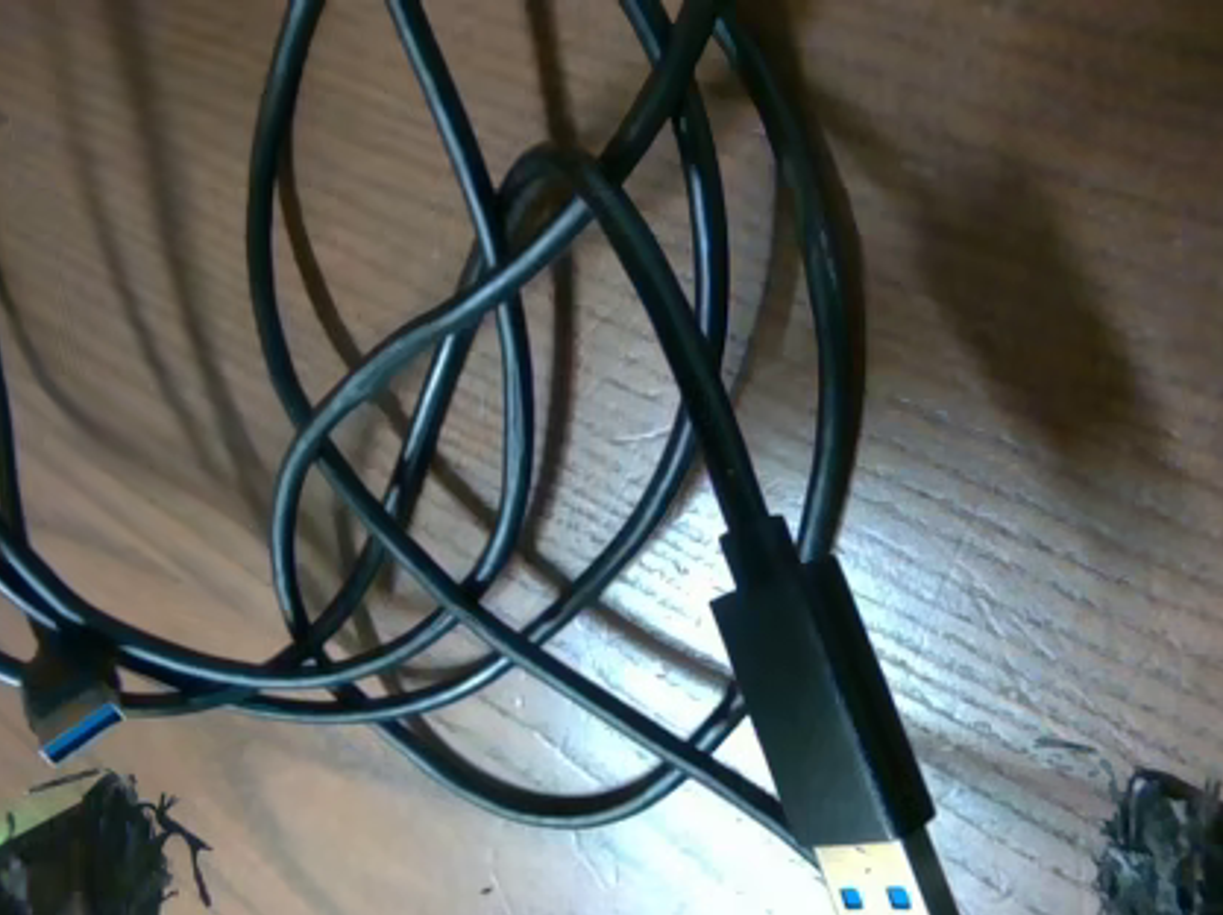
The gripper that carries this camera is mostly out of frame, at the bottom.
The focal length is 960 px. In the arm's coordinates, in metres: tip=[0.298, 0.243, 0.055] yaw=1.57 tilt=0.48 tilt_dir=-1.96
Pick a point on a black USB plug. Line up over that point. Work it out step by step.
Black USB plug: at (834, 743)
Going straight down, the gripper lands at: (787, 653)
Offset right in the image ≈ 0.017 m
Offset up in the image ≈ 0.009 m (measured parallel to the ground, though from here the point appears below the landing spot)
Image right, in the arm's axes = (cos(yaw), sin(yaw)) = (cos(1.57), sin(1.57)) = (0.001, 1.000)
Image up, in the arm's axes = (-sin(yaw), cos(yaw)) = (-1.000, 0.001)
Move = offset right × image right + offset up × image up = 0.017 × (0.001, 1.000) + 0.009 × (-1.000, 0.001) = (-0.009, 0.017) m
Target = tip + move = (0.298, 0.243) + (-0.009, 0.017) = (0.289, 0.260) m
Length of the move = √((-0.009)² + 0.017²) = 0.019 m
Lined up to begin with (within 0.02 m)? 0.019 < 0.02, so yes
